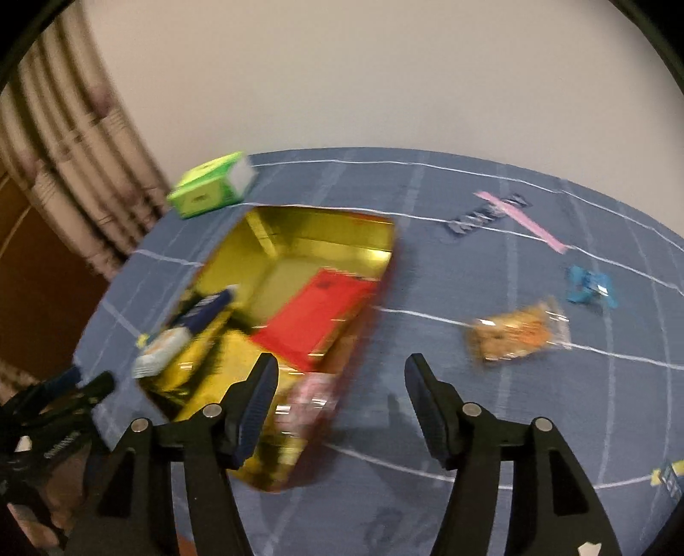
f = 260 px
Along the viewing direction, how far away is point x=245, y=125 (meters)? Approximately 0.456 meters
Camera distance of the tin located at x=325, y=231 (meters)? Approximately 0.275 meters
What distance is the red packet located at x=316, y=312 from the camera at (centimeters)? Approximately 21.1 centimeters
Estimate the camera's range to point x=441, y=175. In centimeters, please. Approximately 32.5 centimeters
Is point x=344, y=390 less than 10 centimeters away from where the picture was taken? No
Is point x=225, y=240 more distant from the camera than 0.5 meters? No
